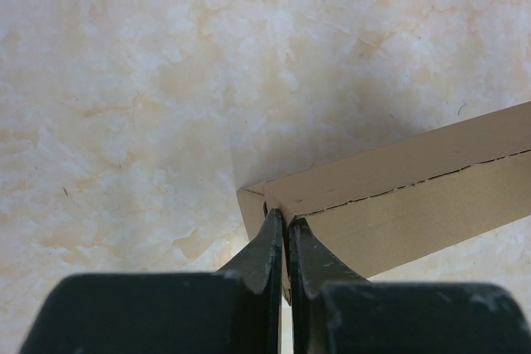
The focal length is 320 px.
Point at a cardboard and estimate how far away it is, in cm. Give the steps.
Location: (396, 202)
Opposite edges: (414, 136), (448, 246)
Size in the image = √((448 - 414)² + (246 - 136)²) = 115 px
True size ≈ 7.3 cm
Distance from the camera = focal length · true size / size in the image = 320 · 7.3 / 115 = 20.3 cm
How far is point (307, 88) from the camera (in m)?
0.371
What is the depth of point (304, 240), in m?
0.105
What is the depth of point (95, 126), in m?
0.320
